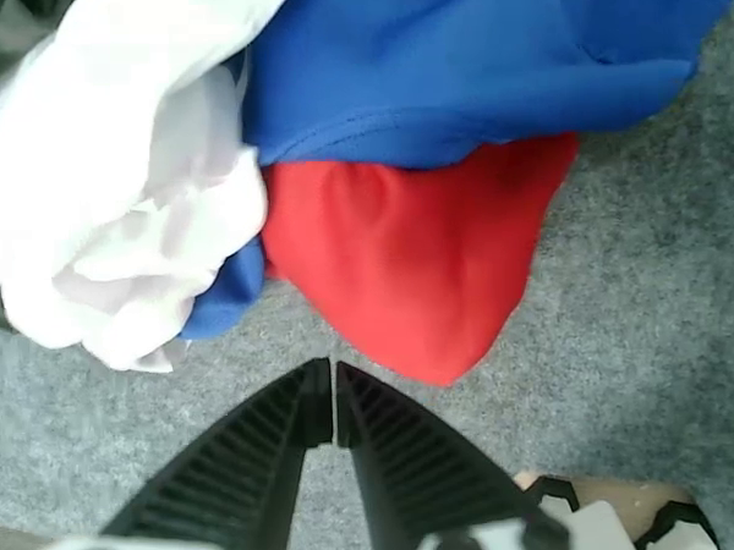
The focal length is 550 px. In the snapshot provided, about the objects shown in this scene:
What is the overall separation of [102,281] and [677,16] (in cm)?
19.1

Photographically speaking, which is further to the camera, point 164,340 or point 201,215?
point 164,340

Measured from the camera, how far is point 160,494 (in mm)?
90

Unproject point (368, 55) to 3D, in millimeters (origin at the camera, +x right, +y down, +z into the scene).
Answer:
(0, -56, 142)

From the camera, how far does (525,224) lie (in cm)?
17.1

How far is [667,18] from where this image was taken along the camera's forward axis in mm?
173

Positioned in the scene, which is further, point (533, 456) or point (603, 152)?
point (533, 456)

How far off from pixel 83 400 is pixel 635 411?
246 mm

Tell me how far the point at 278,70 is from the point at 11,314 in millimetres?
116

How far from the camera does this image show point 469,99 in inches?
5.46

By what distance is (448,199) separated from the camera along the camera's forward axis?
162 mm

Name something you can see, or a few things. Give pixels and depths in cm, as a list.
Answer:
- red shirt (403, 254): 16.1 cm

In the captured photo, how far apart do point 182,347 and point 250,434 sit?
136mm

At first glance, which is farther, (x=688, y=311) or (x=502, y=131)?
(x=688, y=311)

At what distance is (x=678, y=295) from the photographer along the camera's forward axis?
0.22m

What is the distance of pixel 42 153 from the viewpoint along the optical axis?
0.12 meters

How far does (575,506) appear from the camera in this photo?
0.783ft

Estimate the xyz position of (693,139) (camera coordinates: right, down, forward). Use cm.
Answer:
(12.0, -5.0, 20.5)
